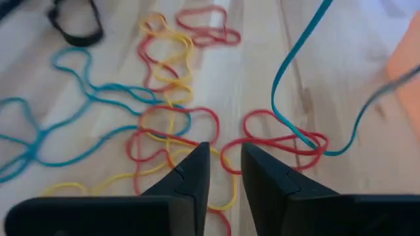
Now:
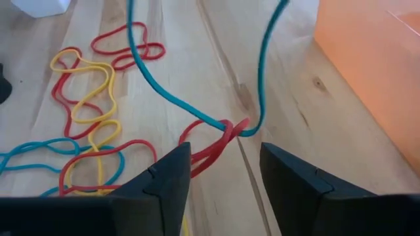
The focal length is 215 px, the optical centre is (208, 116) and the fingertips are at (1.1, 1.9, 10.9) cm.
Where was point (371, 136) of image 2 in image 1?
out of view
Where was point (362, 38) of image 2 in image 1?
out of view
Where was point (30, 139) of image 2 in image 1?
[116, 81]
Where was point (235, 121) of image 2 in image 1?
[294, 119]
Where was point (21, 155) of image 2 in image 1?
[107, 92]
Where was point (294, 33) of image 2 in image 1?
[366, 56]
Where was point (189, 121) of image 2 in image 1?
[251, 109]
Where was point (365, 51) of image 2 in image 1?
out of view
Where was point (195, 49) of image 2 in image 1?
[268, 47]
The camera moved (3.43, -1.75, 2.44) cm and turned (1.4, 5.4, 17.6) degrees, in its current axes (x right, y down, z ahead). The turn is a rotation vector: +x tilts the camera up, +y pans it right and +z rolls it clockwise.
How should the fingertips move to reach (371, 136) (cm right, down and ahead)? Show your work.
In image 1: out of view, so can't triangulate
Depth by eye ≈ 15.4 cm
Right of the camera = (x - centre x) × depth / focal length = (371 - 208) × 15.4 / 215 = 11.7 cm
Down from the camera = (y - centre y) × depth / focal length = (136 - 116) × 15.4 / 215 = 1.4 cm
From the fingertips = (right, down, depth) - fingertips = (11.7, 1.4, 15.4) - (1.1, 1.9, 10.9) = (10.6, -0.5, 4.5) cm
Between the fingers? no
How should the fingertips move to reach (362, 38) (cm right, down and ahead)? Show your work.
In image 1: out of view, so can't triangulate
Depth by eye ≈ 15.4 cm
Right of the camera ≈ 11.2 cm
Down from the camera ≈ -5.7 cm
From the fingertips = (right, down, depth) - fingertips = (11.2, -5.7, 15.4) - (1.1, 1.9, 10.9) = (10.1, -7.6, 4.5) cm
Between the fingers? no
